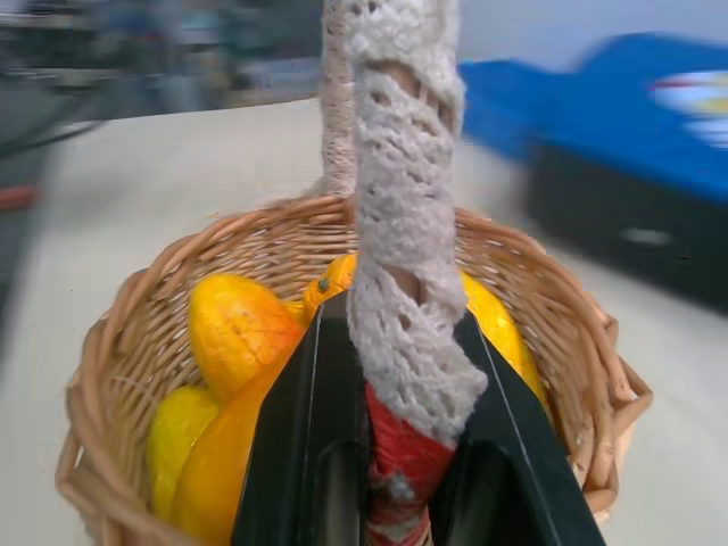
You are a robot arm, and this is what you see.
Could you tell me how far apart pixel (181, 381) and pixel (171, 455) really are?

It comes to 4.3 centimetres.

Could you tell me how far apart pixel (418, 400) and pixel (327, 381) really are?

It comes to 1.3 centimetres.

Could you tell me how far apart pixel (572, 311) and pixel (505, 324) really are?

It comes to 2.7 centimetres.

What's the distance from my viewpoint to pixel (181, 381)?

Close to 20.8 centimetres.

